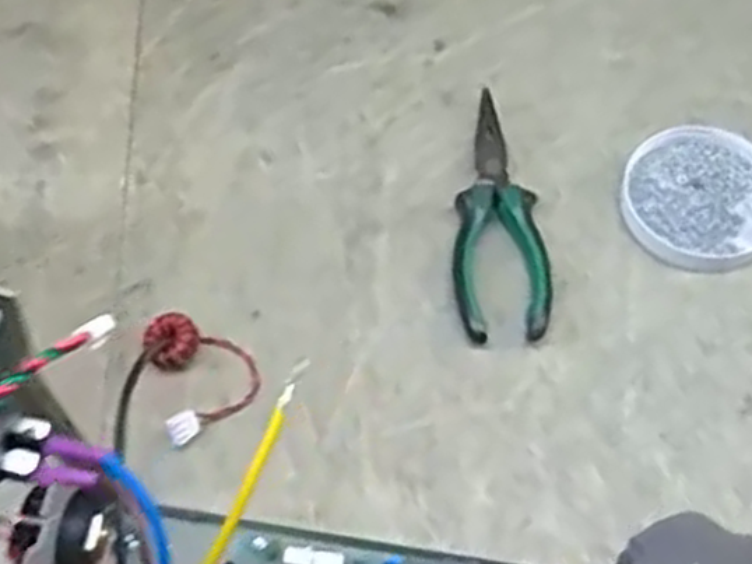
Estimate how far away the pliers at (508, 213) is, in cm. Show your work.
Opposite edges: (480, 96), (488, 339)
Real size across the view: about 13.6 cm
Apparent size = sqrt((488 - 480)^2 + (339 - 96)^2) = 243 px
Focal length: about 1000 px
Distance from the camera = focal length * real size / apparent size = 1000 * 13.6 / 243 = 56.0 cm
